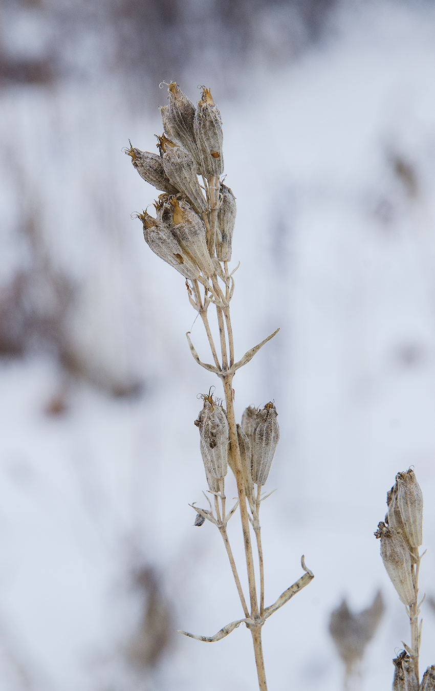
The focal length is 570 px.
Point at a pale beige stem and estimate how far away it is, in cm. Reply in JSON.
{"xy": [259, 556], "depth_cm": 10.6}
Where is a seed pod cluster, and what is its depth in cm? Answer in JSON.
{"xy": [183, 184], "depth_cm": 9.6}
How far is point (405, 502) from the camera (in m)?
0.097
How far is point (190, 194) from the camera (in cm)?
9.8
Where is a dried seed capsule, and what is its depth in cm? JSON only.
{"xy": [209, 135], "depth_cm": 9.8}
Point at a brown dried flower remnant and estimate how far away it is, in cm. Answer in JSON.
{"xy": [213, 437], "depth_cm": 9.9}
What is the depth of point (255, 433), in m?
0.107
